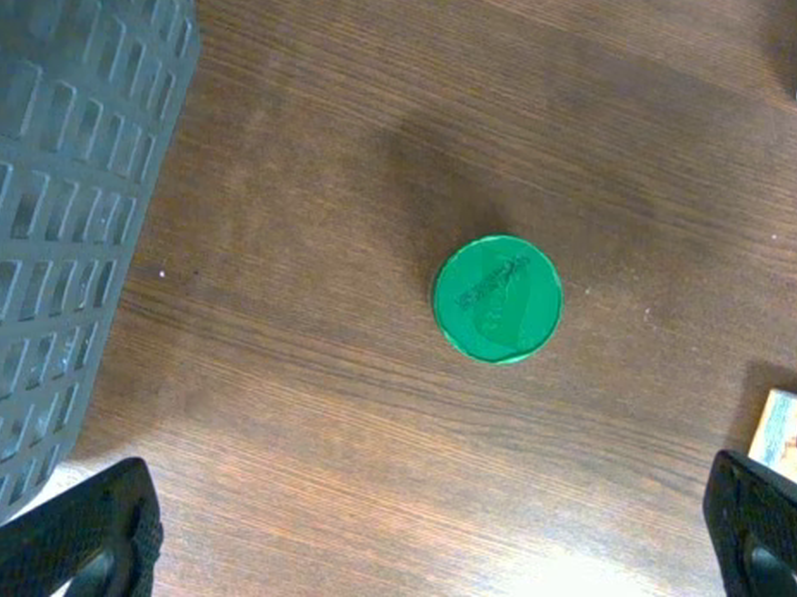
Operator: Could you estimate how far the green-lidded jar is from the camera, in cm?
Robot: Roughly 28.6 cm.
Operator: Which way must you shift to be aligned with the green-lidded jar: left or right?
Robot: Right.
